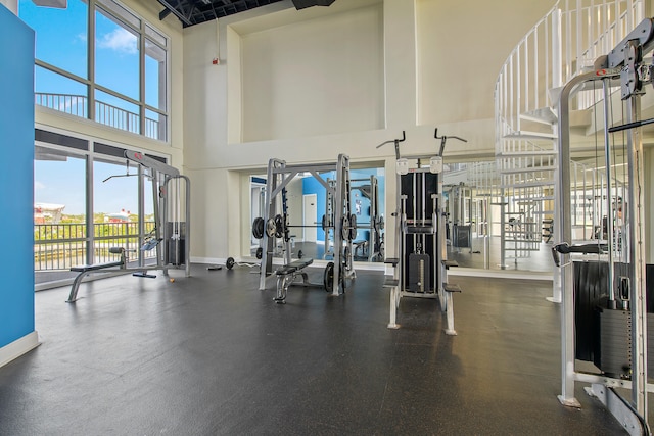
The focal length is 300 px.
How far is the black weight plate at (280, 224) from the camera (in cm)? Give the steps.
Endpoints: (279, 214), (280, 238)
Actual size ≈ 40.0 cm
Size in pixels = √((280 - 279)² + (238 - 214)²) = 24 px
Depth = focal length · actual size / size in pixels = 300 · 40.0 / 24 = 500.0 cm
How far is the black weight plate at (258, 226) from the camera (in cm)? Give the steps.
Endpoints: (258, 216), (257, 239)
Actual size ≈ 38.4 cm
Size in pixels = √((258 - 257)² + (239 - 216)²) = 23 px
Depth = focal length · actual size / size in pixels = 300 · 38.4 / 23 = 500.9 cm
